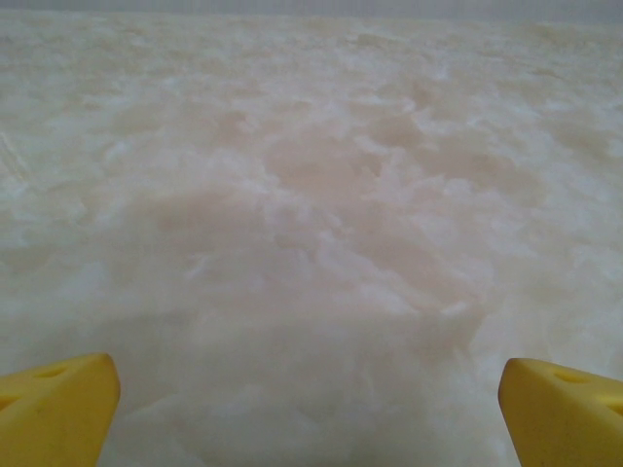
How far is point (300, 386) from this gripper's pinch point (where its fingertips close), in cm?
5.7

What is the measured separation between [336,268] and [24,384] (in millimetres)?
129

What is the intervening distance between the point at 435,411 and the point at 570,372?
70 mm

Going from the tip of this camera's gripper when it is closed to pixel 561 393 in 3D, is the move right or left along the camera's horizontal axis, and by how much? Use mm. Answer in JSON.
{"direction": "right", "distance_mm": 49}

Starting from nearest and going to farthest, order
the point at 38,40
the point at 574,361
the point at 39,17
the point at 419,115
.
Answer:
1. the point at 574,361
2. the point at 419,115
3. the point at 38,40
4. the point at 39,17

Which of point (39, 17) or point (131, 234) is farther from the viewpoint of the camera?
point (39, 17)

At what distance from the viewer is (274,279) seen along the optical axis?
17.7 centimetres

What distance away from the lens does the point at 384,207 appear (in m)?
0.211

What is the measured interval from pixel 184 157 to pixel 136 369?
0.130 meters

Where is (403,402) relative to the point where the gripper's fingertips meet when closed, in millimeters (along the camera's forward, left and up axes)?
(50, -36, -28)

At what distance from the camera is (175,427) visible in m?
0.134

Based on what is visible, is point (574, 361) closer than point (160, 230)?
Yes

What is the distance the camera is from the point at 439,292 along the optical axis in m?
0.177

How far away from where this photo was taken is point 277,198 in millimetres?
211

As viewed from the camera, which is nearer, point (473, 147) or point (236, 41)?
point (473, 147)

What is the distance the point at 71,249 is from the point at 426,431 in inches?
6.85

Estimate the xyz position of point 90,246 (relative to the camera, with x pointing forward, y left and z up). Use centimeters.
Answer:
(18.3, 10.4, -0.5)

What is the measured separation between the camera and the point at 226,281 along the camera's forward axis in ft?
0.572

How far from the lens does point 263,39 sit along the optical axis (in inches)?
13.53

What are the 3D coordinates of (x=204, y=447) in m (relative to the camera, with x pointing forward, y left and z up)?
(0.130, 0.034, -0.072)

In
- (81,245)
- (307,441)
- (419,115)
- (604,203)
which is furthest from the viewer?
(419,115)

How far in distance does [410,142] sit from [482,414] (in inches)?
6.68

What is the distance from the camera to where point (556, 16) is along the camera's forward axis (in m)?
0.425

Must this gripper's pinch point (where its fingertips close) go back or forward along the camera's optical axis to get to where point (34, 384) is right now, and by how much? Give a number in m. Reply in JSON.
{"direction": "back", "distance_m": 0.019}

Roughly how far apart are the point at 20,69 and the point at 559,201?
0.386 metres

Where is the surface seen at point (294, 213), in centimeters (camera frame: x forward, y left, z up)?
(20.5, 0.6, 1.2)

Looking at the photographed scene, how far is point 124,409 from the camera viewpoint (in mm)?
137
